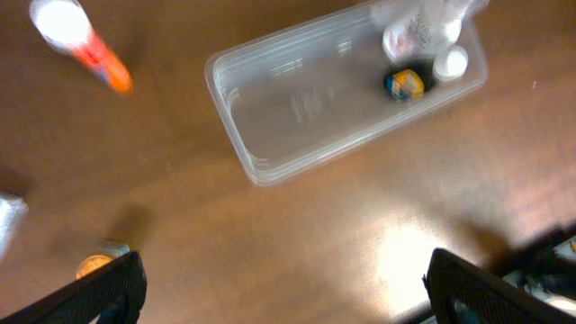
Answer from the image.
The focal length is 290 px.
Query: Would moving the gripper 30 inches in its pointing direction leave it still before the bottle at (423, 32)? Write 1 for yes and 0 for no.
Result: 0
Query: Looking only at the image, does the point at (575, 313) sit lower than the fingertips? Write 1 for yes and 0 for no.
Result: 1.
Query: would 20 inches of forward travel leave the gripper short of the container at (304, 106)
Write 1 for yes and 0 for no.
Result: 0
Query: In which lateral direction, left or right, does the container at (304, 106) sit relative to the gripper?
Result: Right.
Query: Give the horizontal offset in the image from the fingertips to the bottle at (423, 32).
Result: 6.5 inches to the right.
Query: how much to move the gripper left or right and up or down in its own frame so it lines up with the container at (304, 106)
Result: 0.8 inches to the right, 1.4 inches down.
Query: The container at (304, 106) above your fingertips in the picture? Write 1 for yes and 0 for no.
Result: 1.
